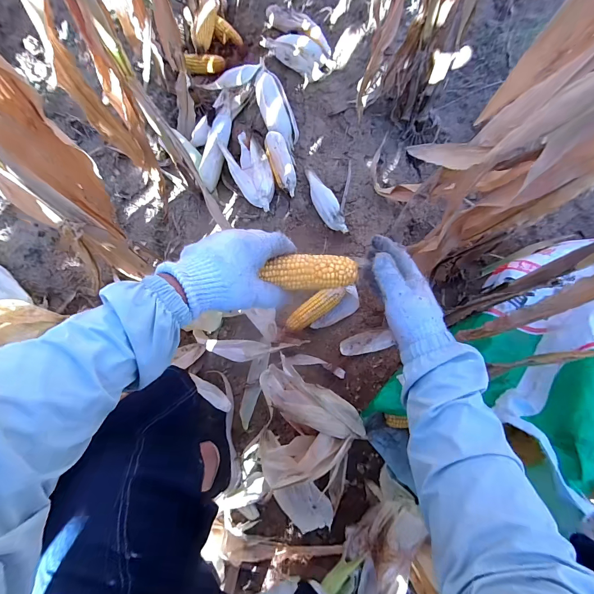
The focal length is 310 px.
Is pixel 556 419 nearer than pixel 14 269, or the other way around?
pixel 556 419

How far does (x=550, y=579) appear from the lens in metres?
0.232

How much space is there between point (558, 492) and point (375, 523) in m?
0.359

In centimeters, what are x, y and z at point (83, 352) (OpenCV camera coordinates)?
(-16.3, 4.2, 24.1)

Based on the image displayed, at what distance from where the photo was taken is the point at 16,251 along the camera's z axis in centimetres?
77.5

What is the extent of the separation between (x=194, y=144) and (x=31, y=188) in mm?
594

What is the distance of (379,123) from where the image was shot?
92.6 centimetres

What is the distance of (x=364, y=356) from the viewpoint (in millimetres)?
747

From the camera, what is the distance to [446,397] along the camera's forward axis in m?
0.333

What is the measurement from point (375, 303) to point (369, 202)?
10.85 inches

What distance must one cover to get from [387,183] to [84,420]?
0.836m

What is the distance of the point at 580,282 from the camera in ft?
1.209

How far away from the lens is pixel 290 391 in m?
0.625

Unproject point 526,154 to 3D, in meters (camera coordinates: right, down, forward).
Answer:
(0.296, -0.184, 0.406)

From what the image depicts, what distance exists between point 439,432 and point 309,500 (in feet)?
1.441

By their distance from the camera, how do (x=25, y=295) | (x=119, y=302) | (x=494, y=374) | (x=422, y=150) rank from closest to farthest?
1. (x=119, y=302)
2. (x=422, y=150)
3. (x=494, y=374)
4. (x=25, y=295)

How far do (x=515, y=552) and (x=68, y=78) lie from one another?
0.828 metres

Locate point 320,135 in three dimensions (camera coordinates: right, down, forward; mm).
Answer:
(69, -480, 935)

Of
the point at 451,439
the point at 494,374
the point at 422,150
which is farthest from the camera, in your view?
the point at 494,374

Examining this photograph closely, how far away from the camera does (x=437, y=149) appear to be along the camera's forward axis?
452 millimetres

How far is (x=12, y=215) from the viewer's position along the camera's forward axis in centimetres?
78.7

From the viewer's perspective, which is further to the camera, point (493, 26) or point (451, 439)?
point (493, 26)
